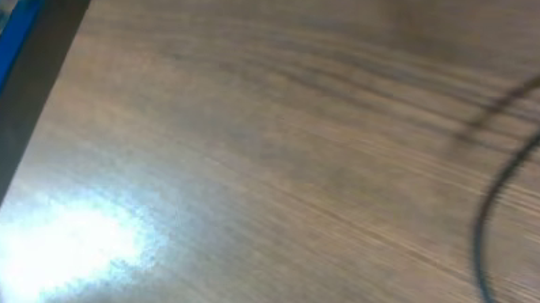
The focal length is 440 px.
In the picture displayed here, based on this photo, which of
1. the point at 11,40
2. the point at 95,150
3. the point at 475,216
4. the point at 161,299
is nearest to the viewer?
the point at 11,40

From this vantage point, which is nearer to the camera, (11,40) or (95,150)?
(11,40)

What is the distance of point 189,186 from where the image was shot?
33.1cm

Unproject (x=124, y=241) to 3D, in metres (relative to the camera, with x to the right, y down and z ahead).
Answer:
(-0.121, 0.075, 0.353)

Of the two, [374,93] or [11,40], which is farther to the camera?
[374,93]

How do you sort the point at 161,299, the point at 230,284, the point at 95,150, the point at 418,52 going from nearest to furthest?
the point at 418,52 → the point at 230,284 → the point at 161,299 → the point at 95,150

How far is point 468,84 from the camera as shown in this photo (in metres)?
0.258

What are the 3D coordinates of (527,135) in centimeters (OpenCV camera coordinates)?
(13.0, -0.8, 24.2)

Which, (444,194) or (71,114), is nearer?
(444,194)

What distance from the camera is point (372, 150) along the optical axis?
27.5 centimetres

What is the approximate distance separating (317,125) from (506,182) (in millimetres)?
109

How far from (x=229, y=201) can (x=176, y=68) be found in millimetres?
120

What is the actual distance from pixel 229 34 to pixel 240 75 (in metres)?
0.035

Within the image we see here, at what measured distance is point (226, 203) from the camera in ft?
1.032

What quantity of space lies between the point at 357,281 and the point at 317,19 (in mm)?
171

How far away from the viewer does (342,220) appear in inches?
10.88

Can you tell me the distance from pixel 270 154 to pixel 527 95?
0.486 feet

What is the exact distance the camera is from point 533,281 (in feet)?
0.757

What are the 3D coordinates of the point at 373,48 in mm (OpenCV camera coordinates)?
(63, -64, 285)

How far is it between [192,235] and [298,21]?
6.74 inches

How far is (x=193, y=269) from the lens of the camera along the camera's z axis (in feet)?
1.046

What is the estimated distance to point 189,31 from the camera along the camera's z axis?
0.353 metres

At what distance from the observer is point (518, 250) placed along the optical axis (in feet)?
0.772
